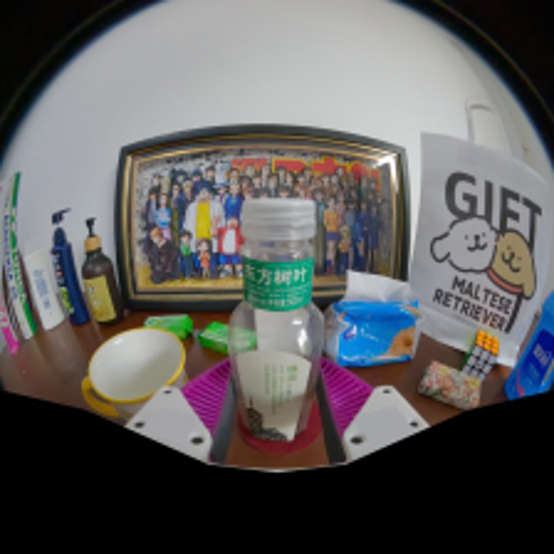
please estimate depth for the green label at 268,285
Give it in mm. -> Roughly 101 millimeters
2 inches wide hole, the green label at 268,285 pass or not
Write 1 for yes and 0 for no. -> 1
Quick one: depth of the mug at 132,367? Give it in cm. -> Roughly 17.0 centimeters
